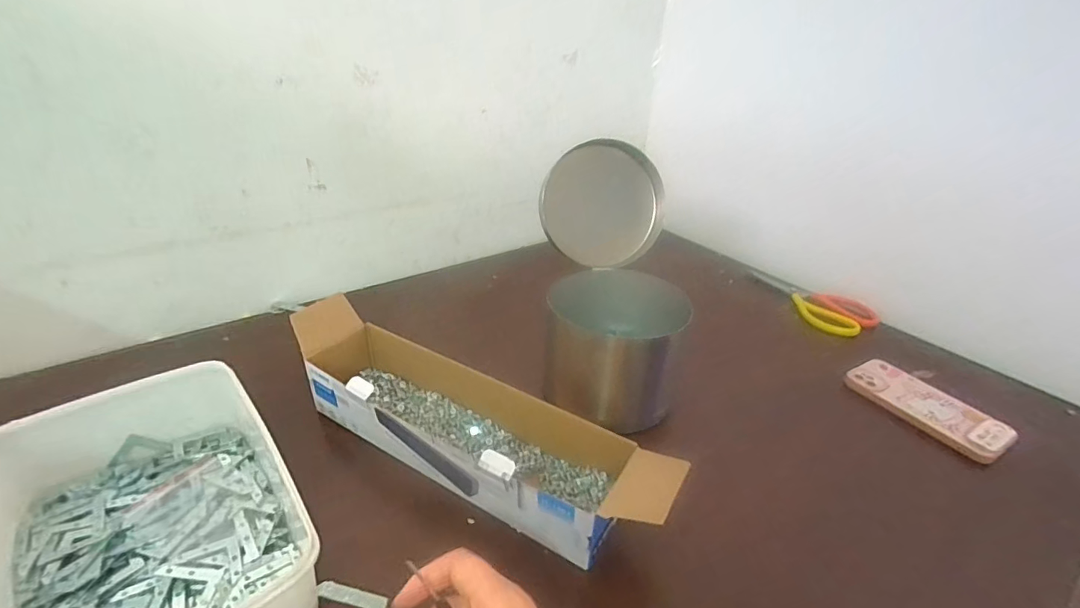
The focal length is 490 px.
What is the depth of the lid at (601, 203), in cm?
59.3
